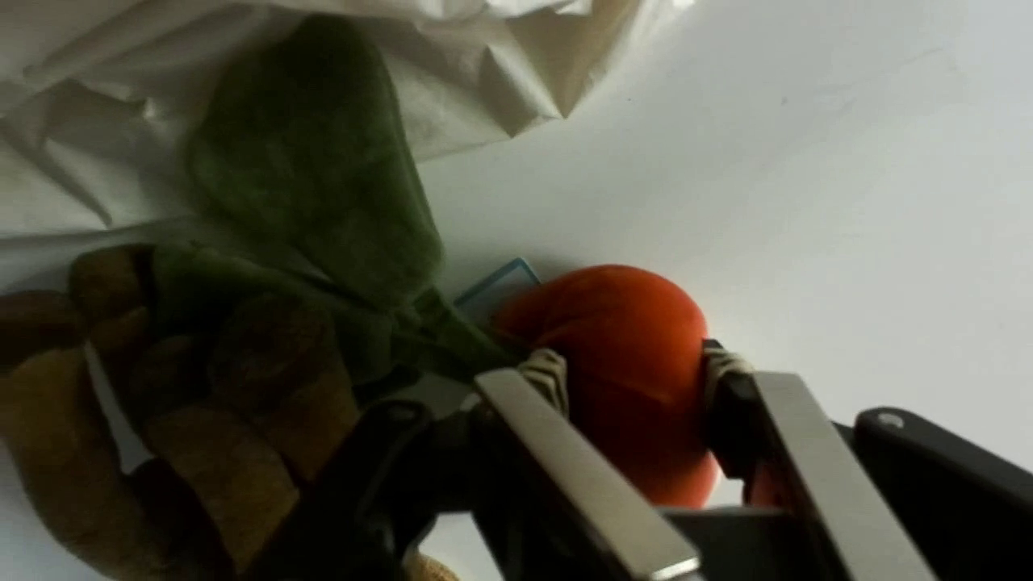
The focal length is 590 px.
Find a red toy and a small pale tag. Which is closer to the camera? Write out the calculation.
Red toy: at (637, 339), depth ≈ 15.1 cm
Small pale tag: at (500, 284), depth ≈ 19.6 cm
Comparison: 15.1 < 19.6
Answer: red toy
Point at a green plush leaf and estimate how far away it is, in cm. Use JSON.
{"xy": [315, 162], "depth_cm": 16.9}
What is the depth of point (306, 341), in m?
0.168
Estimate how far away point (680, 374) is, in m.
0.150
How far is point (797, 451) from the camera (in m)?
0.106
